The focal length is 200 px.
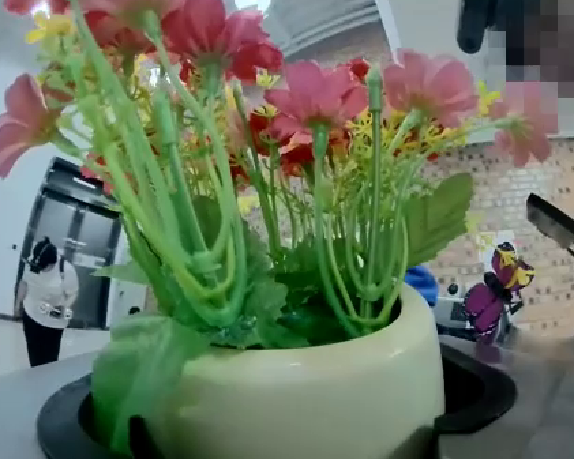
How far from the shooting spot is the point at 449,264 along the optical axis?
123.5 centimetres

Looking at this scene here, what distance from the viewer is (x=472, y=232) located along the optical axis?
120.3cm

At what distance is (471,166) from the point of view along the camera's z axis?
131.3 cm

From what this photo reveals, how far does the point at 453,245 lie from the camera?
4.122ft

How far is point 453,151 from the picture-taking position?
4.671 ft

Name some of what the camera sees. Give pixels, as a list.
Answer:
- pot (299, 432)

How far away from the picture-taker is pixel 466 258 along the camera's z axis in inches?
46.40

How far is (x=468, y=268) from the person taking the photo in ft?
3.778
